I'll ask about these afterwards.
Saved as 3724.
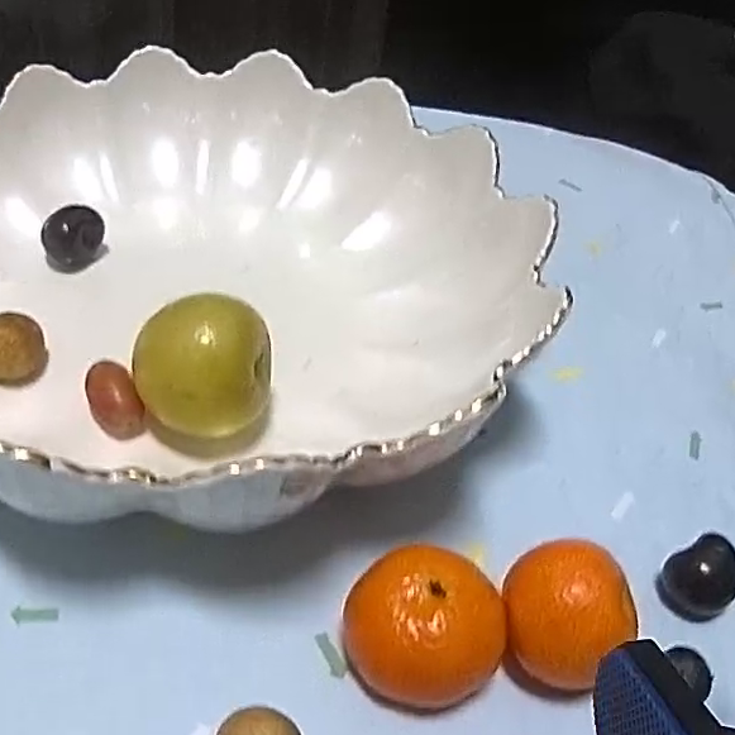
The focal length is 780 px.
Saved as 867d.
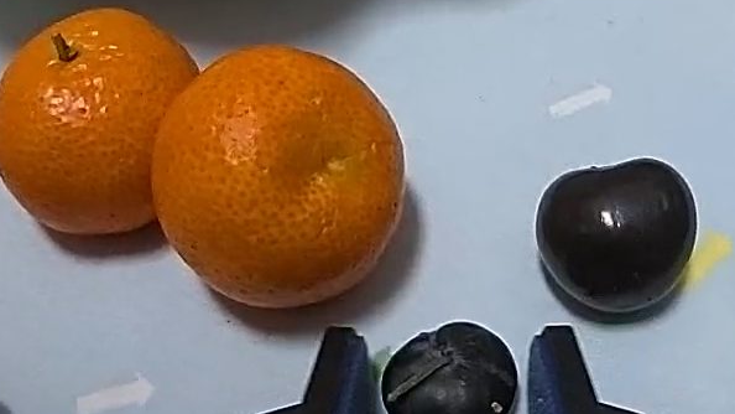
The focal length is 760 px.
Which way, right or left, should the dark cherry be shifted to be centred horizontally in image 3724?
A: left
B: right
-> A
